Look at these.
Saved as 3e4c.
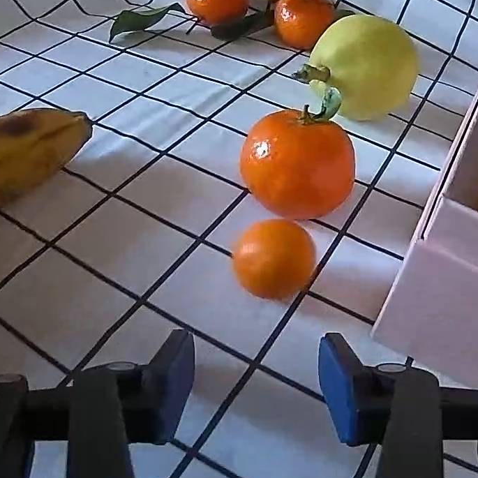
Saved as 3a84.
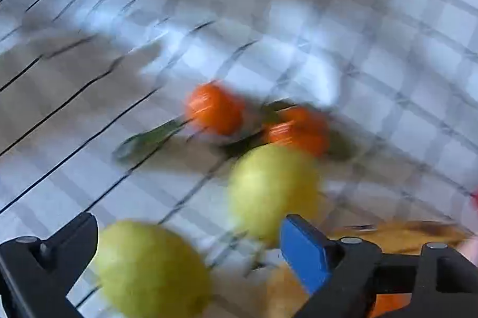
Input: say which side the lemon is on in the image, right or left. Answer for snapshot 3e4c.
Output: Right
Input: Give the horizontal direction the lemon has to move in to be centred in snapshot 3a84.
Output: Right
